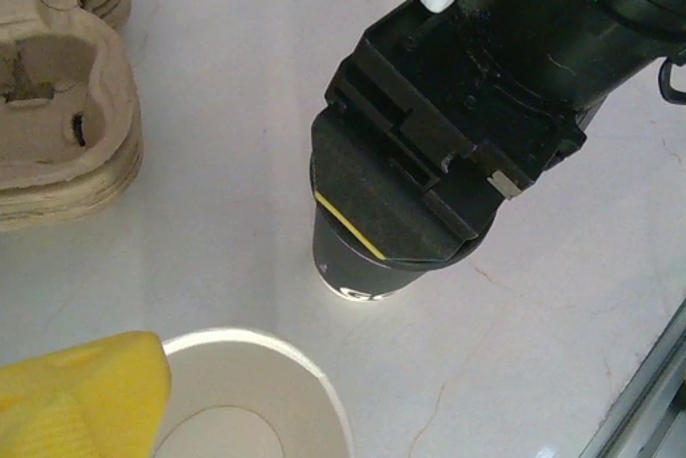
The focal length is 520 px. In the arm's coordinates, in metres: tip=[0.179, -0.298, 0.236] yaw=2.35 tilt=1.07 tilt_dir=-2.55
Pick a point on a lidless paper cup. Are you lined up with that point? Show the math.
Lidless paper cup: at (251, 416)
Going straight down, the gripper lands at: (326, 429)
Error right in the picture ≈ -0.023 m
Error up in the picture ≈ 0.015 m
Picture right, in the arm's axes = (cos(yaw), sin(yaw)) = (cos(2.35), sin(2.35)) = (-0.703, 0.711)
Picture up, in the arm's axes = (-sin(yaw), cos(yaw)) = (-0.711, -0.703)
Move = error right * picture right + error up * picture up = -0.023 * (-0.703, 0.711) + 0.015 * (-0.711, -0.703) = (0.006, -0.027) m
Goal = tip + move = (0.179, -0.298) + (0.006, -0.027) = (0.185, -0.325) m
Length of the move = sqrt(0.006^2 + (-0.027)^2) = 0.028 m
Lined up (within 0.02 m)? 0.028 >= 0.02, so no
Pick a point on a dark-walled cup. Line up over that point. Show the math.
Dark-walled cup: at (354, 272)
Going straight down, the gripper lands at: (326, 429)
Error right in the picture ≈ 0.014 m
Error up in the picture ≈ 0.075 m
Picture right, in the arm's axes = (cos(yaw), sin(yaw)) = (cos(2.35), sin(2.35)) = (-0.703, 0.711)
Picture up, in the arm's axes = (-sin(yaw), cos(yaw)) = (-0.711, -0.703)
Move = error right * picture right + error up * picture up = 0.014 * (-0.703, 0.711) + 0.075 * (-0.711, -0.703) = (-0.063, -0.043) m
Goal = tip + move = (0.179, -0.298) + (-0.063, -0.043) = (0.116, -0.341) m
Length of the move = sqrt((-0.063)^2 + (-0.043)^2) = 0.076 m
Lined up already (within 0.02 m)? 0.076 >= 0.02, so no
